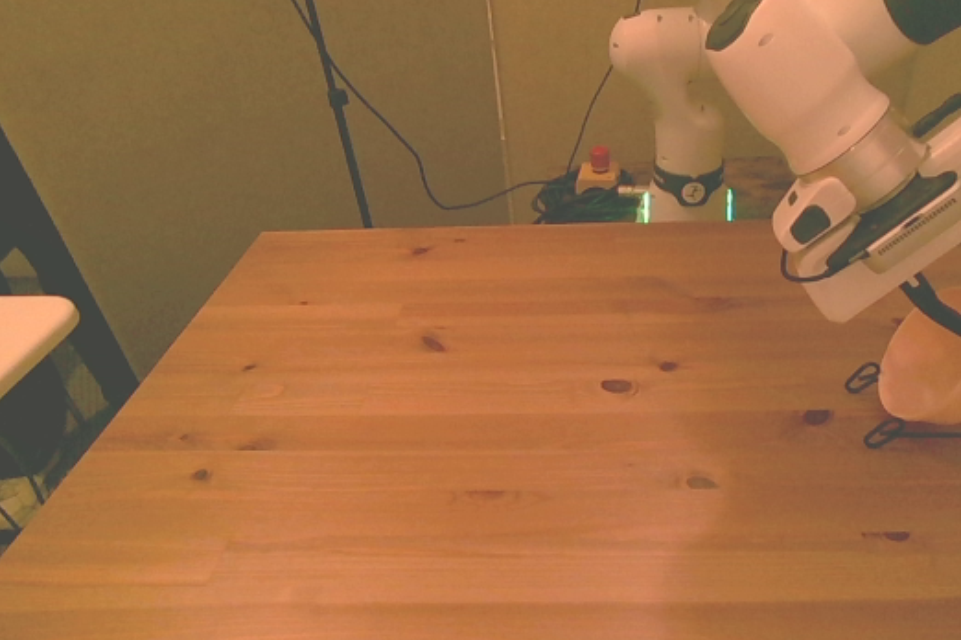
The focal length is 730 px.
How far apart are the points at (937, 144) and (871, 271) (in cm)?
10.8
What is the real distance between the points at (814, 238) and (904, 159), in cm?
8.6
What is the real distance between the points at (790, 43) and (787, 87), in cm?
3.0
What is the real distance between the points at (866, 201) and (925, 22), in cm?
13.4
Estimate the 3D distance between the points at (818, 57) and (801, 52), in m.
0.013
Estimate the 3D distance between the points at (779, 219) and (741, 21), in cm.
16.3
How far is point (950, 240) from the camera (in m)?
0.567
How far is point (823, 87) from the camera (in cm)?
51.8
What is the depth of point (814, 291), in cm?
59.5
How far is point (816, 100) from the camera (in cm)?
52.1
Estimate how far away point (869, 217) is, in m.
0.565
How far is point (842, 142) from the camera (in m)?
0.529
